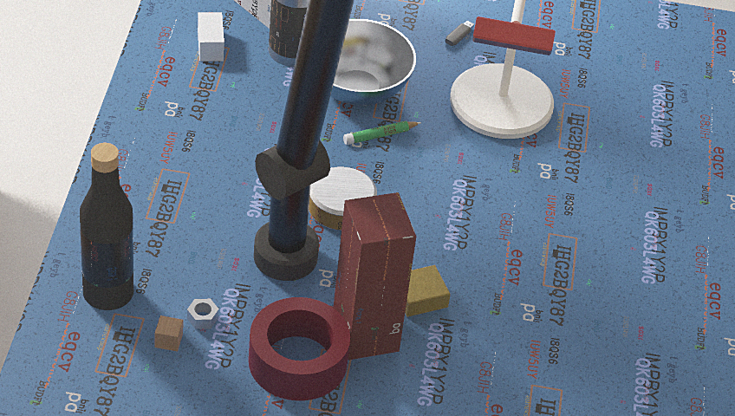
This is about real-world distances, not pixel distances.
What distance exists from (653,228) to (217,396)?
2.025 feet

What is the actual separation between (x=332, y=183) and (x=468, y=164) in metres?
0.20

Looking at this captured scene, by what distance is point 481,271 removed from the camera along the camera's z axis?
2.26 meters

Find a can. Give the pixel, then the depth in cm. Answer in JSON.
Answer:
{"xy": [335, 194], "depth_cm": 228.1}

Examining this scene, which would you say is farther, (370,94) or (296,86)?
(370,94)

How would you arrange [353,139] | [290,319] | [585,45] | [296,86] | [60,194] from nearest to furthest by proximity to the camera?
[296,86], [290,319], [353,139], [585,45], [60,194]

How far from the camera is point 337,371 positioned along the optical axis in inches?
82.35

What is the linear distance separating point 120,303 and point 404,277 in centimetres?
34.9

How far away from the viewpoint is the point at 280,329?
2143 mm

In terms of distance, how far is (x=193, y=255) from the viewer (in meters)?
2.24

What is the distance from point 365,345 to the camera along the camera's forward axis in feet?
7.00

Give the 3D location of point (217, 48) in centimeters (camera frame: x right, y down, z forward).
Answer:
(-20.1, -21.5, 247.1)

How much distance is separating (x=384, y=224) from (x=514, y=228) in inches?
13.21

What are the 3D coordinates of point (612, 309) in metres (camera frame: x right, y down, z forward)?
(0.297, 0.124, 2.234)

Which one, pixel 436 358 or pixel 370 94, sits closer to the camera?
pixel 436 358

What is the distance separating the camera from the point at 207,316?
7.054 ft

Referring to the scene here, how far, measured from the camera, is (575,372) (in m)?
2.16

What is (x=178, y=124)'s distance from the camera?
2.40m
